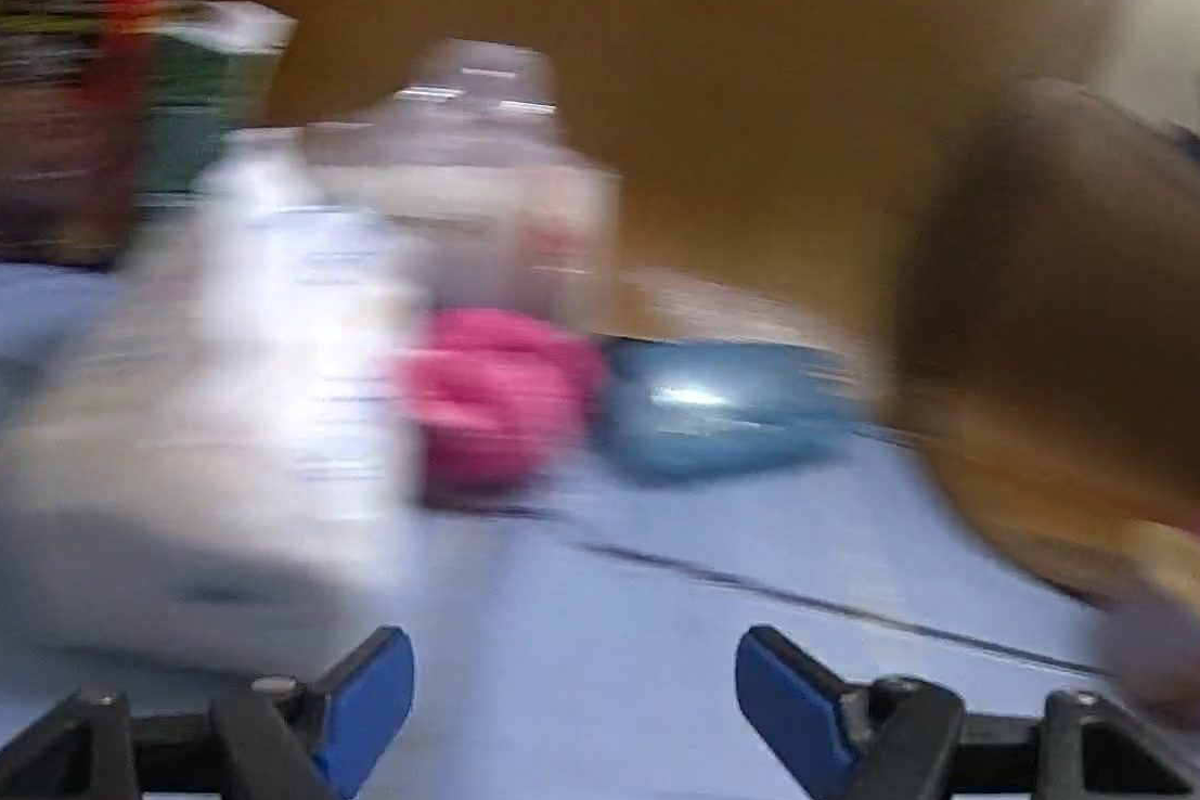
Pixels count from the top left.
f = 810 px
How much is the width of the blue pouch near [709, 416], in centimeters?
5.8 cm wide.
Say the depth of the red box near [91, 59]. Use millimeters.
The red box near [91, 59] sits about 265 mm away.
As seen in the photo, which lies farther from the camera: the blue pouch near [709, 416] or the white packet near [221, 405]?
I'd go with the blue pouch.
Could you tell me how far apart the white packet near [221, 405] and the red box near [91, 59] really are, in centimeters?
I'd say 24.3 cm.
